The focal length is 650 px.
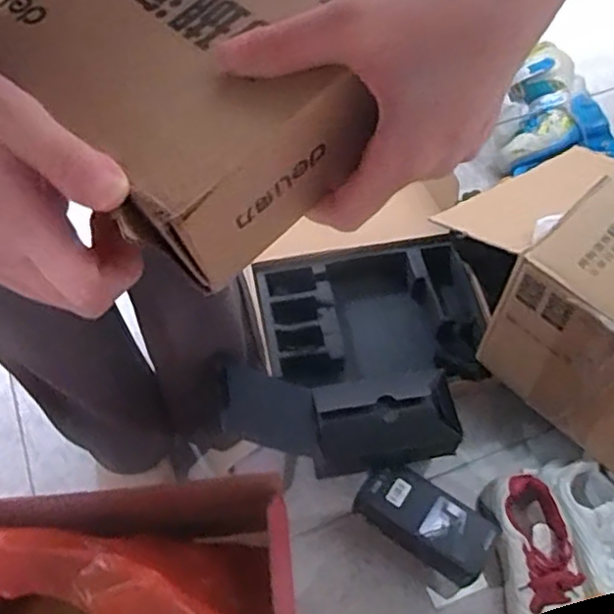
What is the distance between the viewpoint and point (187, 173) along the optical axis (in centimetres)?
22.2

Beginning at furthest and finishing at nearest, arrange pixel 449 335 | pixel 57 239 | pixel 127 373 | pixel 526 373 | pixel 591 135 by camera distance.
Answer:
pixel 591 135
pixel 449 335
pixel 526 373
pixel 127 373
pixel 57 239

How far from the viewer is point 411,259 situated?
1.078 meters

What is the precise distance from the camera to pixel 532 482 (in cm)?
87.0

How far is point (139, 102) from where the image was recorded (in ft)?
0.802

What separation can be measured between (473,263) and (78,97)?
2.780ft

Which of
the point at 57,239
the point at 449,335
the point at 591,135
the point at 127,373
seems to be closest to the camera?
the point at 57,239

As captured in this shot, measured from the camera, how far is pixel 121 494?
0.708m

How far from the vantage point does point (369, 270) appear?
109.2 cm

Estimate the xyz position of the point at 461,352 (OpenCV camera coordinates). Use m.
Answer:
(0.244, 0.072, 1.030)

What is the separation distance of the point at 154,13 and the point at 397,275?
33.22 inches

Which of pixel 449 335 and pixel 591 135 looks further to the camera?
pixel 591 135

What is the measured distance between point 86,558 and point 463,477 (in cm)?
57.6

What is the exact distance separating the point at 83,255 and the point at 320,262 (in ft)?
2.788

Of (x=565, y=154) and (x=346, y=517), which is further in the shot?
(x=565, y=154)

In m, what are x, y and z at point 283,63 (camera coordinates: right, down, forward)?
(-0.008, -0.087, 0.232)

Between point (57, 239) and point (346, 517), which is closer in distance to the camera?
point (57, 239)

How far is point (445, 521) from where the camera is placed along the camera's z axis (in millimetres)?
830

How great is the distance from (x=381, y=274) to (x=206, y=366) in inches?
18.39

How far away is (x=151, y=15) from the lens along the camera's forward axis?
0.267m

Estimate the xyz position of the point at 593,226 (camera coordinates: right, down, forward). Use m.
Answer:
(0.349, -0.098, 0.794)

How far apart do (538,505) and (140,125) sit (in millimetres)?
816

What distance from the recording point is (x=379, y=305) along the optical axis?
1.077 meters
